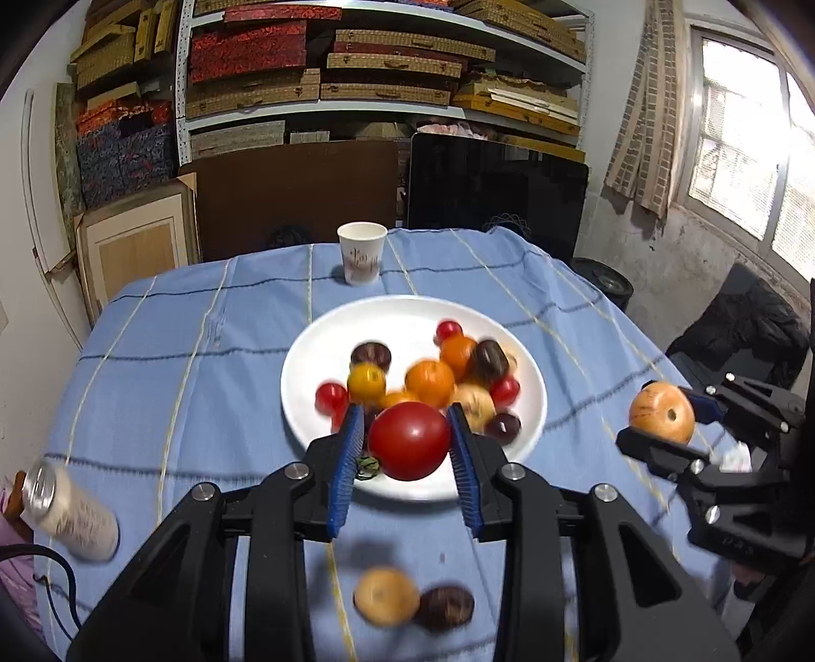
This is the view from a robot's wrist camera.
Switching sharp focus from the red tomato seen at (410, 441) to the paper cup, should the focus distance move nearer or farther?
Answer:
farther
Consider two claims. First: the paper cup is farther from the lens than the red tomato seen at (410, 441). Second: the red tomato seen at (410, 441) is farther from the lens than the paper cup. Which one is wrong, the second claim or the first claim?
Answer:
the second claim
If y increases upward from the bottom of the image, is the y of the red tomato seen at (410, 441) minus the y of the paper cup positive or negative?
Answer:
negative
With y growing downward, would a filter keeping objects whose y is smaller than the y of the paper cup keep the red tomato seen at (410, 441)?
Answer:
no
